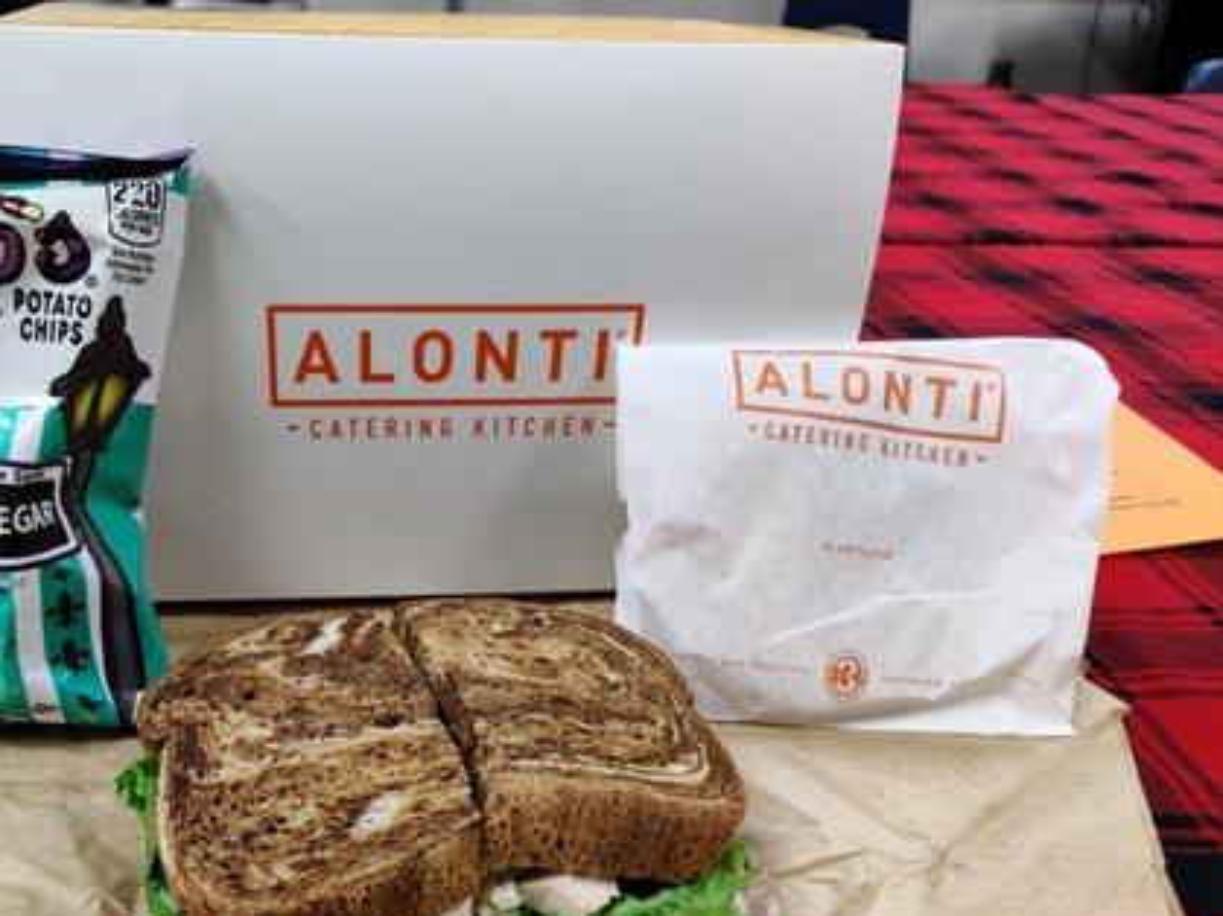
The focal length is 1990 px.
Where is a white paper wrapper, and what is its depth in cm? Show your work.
Pixel: (868, 529)
Edge pixels: (629, 511), (1096, 546)
Size in the image = sqrt((1096 - 629)**2 + (546 - 511)**2) = 468 px
True size ~ 12.6 cm
Distance from the camera = focal length * true size / size in the image = 1990 * 12.6 / 468 = 53.6 cm
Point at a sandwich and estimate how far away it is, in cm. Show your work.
Pixel: (427, 821)
Edge pixels: (147, 850), (742, 792)
Size in the image = sqrt((742 - 147)**2 + (850 - 792)**2) = 598 px
True size ~ 14.1 cm
Distance from the camera = focal length * true size / size in the image = 1990 * 14.1 / 598 = 46.9 cm
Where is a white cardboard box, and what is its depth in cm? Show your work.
Pixel: (453, 261)
Edge pixels: (182, 313), (882, 182)
Size in the image = sqrt((882 - 182)**2 + (313 - 182)**2) = 712 px
True size ~ 19.4 cm
Distance from the camera = focal length * true size / size in the image = 1990 * 19.4 / 712 = 54.2 cm
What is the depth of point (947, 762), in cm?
52.6
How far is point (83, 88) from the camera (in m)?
0.51
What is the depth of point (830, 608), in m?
0.54
